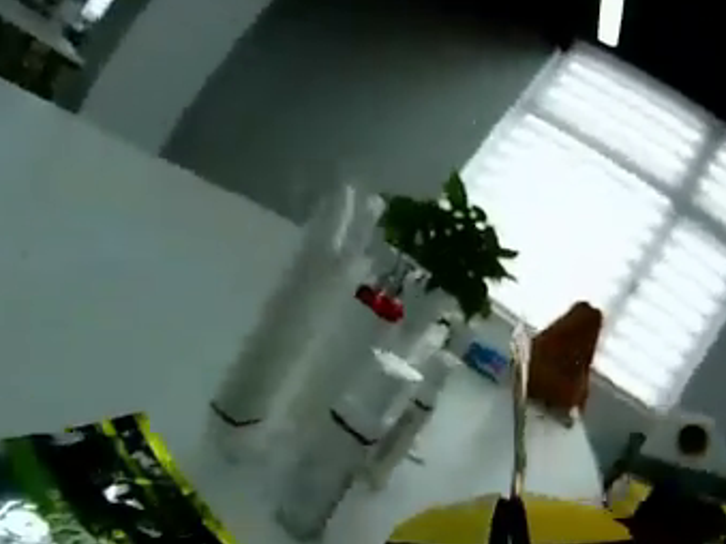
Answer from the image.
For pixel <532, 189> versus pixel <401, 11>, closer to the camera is pixel <532, 189>.
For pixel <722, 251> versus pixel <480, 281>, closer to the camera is pixel <480, 281>.
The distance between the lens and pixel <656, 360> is 198 cm.
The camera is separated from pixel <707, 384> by 180 cm.
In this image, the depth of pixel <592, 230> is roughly 222 cm.
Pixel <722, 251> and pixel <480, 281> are 184 cm apart.
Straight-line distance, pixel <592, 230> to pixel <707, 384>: 107 cm.
